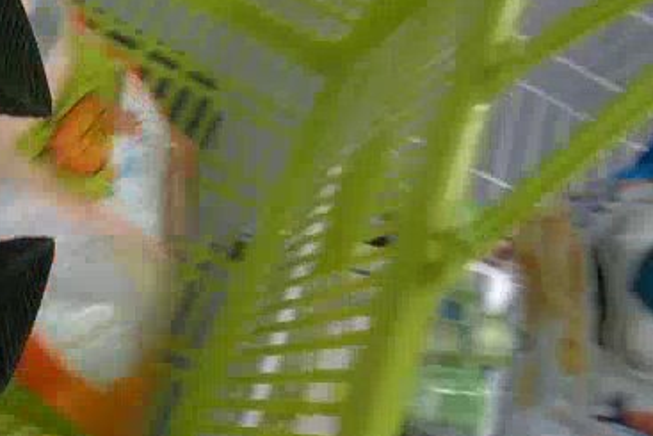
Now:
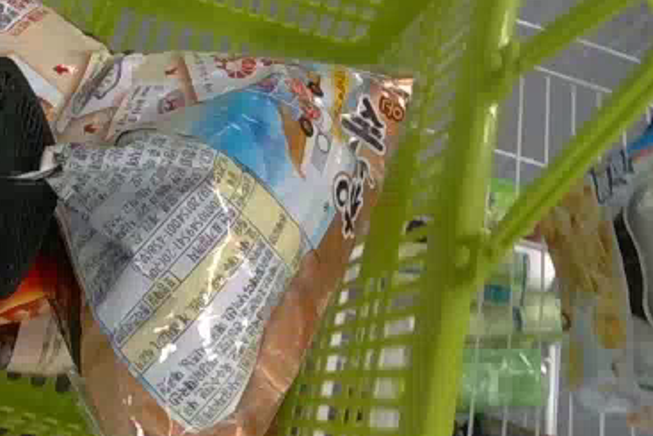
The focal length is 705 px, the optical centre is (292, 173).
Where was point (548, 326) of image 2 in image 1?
[495, 351]
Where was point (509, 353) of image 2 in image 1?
[451, 373]
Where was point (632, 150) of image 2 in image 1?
[617, 180]
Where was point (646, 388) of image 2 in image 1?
[598, 419]
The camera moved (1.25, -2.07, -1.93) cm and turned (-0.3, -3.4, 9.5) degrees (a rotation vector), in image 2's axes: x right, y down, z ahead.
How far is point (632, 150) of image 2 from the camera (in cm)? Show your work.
In image 1: (617, 180)
Lens distortion: small
Corrected for the turn = (617, 180) rotated by (0.3, 3.4, -9.5) degrees = (665, 118)
Parallax in x = 665 − 632 = 33 px
Pixels from centre = 665 − 292 = 373 px
Depth = (focal length × move right − pixels from centre × move ahead) ÷ parallax = (705 × 1.25 − 373 × (-1.93)) ÷ 33 = (881.25 − (-719.89)) ÷ 33 = 1601.14 ÷ 33 = 48.5 cm
